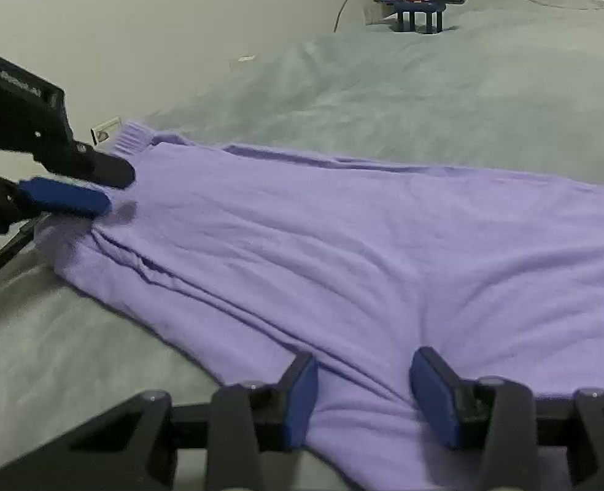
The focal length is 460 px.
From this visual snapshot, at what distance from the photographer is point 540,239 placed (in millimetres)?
177

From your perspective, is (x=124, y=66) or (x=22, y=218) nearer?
(x=22, y=218)

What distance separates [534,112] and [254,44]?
4.080 feet

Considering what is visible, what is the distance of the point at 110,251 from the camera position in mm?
227

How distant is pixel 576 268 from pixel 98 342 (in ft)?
0.678

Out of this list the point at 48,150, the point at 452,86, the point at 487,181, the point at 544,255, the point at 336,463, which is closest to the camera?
the point at 336,463

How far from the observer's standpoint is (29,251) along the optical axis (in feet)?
0.860

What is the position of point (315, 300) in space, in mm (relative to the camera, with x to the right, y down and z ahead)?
(5, 22, 180)

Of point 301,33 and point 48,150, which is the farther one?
point 301,33

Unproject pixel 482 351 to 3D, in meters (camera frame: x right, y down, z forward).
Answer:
(0.060, 0.036, 0.143)

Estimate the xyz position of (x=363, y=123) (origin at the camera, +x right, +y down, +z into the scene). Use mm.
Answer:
(45, -91, 331)

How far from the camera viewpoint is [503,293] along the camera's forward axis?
0.522 feet

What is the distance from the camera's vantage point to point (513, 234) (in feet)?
0.605

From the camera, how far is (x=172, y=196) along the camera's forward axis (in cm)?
25.4

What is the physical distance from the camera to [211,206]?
0.794ft

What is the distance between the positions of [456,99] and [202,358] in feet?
0.987

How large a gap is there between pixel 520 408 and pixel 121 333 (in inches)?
6.58

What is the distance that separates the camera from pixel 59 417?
154mm

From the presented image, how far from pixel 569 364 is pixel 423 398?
57 mm

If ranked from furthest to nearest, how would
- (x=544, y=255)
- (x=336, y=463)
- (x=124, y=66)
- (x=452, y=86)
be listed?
(x=124, y=66)
(x=452, y=86)
(x=544, y=255)
(x=336, y=463)

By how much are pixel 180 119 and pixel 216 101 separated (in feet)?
0.152

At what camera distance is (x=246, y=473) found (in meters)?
0.064

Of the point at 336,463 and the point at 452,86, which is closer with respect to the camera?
the point at 336,463
